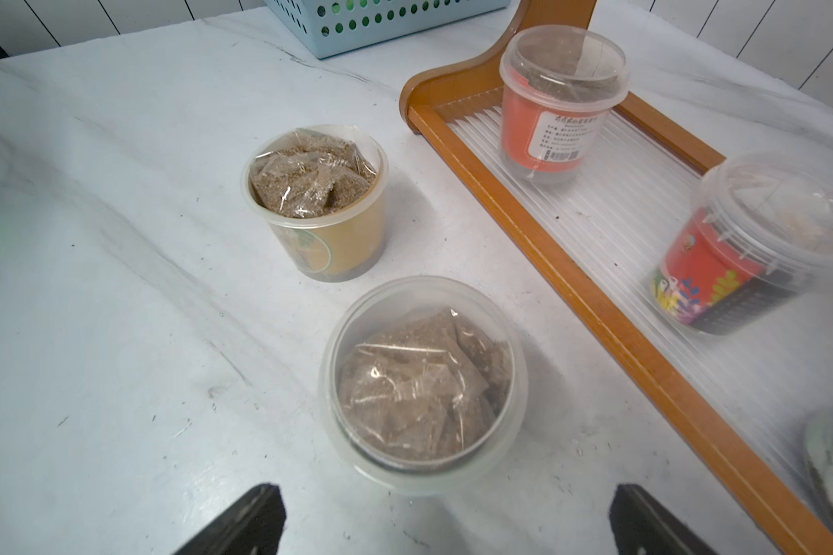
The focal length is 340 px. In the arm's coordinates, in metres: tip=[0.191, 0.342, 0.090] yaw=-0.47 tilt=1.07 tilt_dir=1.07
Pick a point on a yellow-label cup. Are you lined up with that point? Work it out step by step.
Yellow-label cup: at (317, 202)
Spot straight below the gripper: (441, 526)
Offset right in the picture ≈ -0.070 m
Offset up in the picture ≈ 0.131 m
Picture right, in the arm's axes = (cos(yaw), sin(yaw)) = (cos(-0.47), sin(-0.47)) = (0.892, -0.453)
Picture up, in the arm's axes = (-sin(yaw), cos(yaw)) = (0.453, 0.892)
Move = offset right × picture right + offset up × picture up = -0.070 × (0.892, -0.453) + 0.131 × (0.453, 0.892) = (-0.003, 0.149) m
New position = tip + move = (0.191, 0.342) + (-0.003, 0.149) = (0.188, 0.491) m
Length of the move = √((-0.003)² + 0.149²) = 0.149 m
Lined up (within 0.02 m)? 0.149 ≥ 0.02, so no
